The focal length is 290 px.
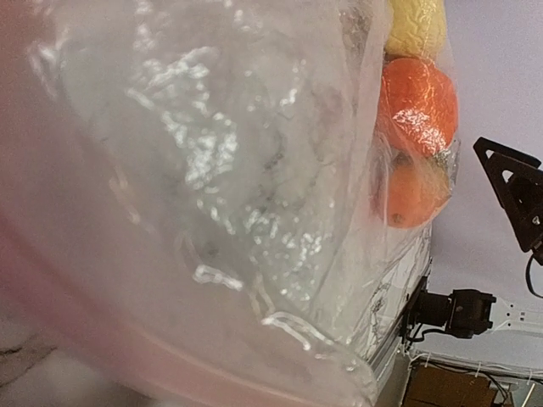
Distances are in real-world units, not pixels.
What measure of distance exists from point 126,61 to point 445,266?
0.770 metres

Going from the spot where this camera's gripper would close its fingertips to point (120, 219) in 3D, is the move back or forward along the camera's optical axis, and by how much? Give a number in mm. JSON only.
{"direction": "back", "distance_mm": 22}

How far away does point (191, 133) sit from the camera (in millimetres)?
88

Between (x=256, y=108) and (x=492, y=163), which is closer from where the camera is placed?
(x=256, y=108)

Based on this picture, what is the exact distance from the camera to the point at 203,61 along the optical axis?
8.8 centimetres

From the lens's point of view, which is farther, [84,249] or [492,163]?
[492,163]

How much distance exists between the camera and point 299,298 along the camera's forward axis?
14.8 centimetres

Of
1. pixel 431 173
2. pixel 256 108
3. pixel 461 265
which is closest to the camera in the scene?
pixel 256 108

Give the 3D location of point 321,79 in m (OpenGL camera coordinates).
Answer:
(0.026, 0.075, -0.153)

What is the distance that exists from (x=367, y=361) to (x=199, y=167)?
0.950ft

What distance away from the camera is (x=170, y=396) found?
0.084 meters

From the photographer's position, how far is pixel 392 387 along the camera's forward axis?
1.508 feet

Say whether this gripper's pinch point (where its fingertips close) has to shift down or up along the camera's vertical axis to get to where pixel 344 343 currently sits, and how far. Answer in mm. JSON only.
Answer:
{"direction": "down", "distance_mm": 54}

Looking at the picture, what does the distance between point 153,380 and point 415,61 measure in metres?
0.244

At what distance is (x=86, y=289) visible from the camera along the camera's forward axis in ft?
0.207

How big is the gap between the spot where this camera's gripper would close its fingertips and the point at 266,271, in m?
0.041

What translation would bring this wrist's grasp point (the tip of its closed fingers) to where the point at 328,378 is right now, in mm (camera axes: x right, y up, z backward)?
(39, -77, -99)

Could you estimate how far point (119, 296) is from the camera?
0.232 ft

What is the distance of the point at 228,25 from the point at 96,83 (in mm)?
58

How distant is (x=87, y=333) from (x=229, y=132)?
0.268ft

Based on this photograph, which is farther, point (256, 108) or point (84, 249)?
point (256, 108)

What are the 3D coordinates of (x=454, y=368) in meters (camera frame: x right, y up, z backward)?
(0.476, -0.425, -0.584)

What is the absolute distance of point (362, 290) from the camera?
0.746 feet

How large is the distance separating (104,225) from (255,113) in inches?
2.86

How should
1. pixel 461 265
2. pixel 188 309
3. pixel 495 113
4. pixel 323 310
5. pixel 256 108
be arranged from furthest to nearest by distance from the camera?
pixel 461 265 → pixel 495 113 → pixel 323 310 → pixel 256 108 → pixel 188 309

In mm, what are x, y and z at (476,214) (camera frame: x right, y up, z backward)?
(483, -13, -578)

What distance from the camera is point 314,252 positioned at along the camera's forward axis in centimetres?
15.7
